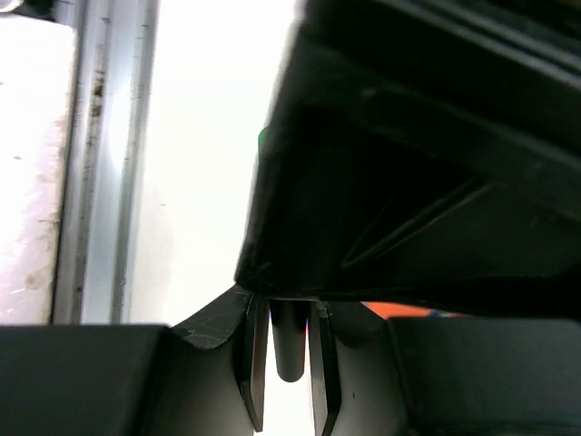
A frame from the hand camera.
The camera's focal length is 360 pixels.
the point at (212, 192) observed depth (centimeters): 29.3
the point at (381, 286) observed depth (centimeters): 7.4
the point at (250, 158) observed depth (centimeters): 30.5
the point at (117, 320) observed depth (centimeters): 26.7
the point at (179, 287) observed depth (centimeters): 27.9
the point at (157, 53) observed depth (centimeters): 28.8
